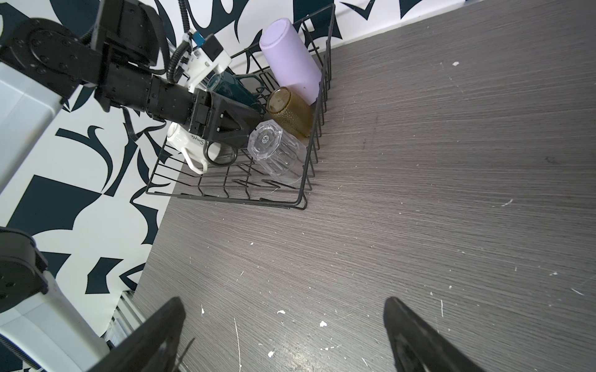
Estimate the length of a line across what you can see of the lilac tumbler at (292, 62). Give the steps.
Physical size ≈ 6.8 cm
Edge pixels: (274, 74), (309, 52)
Size in the image = sqrt((309 - 274)^2 + (74 - 52)^2) = 41 px
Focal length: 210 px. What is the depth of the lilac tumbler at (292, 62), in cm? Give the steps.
Depth = focal length * physical size / size in the image = 210 * 6.8 / 41 = 34.8 cm
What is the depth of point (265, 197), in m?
0.448
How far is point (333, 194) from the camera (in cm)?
36.4
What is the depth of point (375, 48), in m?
0.422
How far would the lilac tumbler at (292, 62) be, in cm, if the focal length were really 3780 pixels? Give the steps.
Depth = focal length * physical size / size in the image = 3780 * 6.8 / 41 = 626.9 cm
